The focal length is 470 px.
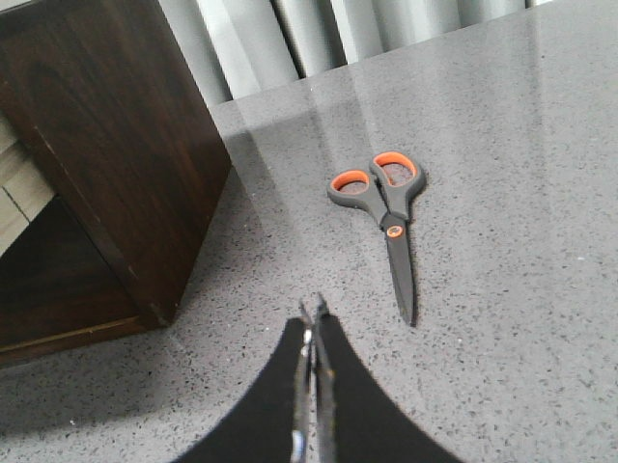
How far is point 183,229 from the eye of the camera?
38.3cm

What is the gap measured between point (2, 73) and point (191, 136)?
8.18 inches

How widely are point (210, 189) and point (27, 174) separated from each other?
0.207 meters

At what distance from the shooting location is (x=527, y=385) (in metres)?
0.216

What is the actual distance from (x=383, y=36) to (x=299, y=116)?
215mm

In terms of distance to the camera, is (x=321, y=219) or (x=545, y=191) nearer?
(x=545, y=191)

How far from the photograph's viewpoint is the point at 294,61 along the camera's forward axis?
28.45 inches

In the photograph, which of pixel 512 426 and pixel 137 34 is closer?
pixel 512 426

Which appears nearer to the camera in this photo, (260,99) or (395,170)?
(395,170)

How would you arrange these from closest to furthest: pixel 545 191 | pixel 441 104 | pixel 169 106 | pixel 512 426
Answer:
pixel 512 426
pixel 545 191
pixel 169 106
pixel 441 104

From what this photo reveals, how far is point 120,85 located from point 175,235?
0.115 meters

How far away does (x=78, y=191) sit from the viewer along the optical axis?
270 mm

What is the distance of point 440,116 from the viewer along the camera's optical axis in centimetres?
47.2

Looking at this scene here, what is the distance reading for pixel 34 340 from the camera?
1.115 feet

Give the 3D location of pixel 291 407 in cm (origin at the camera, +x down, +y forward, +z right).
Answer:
(2.9, 7.5, -0.3)

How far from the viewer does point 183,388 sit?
0.925 feet

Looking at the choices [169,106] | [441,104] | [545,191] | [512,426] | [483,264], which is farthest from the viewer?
[441,104]

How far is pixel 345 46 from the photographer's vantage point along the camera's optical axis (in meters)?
0.699

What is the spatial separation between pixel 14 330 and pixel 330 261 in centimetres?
22.8

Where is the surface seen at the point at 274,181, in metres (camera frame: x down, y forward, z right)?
(-0.040, 0.470, -0.038)

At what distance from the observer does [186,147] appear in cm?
42.5

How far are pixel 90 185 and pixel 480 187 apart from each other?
26.5 centimetres

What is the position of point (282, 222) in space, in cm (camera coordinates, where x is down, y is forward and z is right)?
(0.1, 40.2, -2.6)
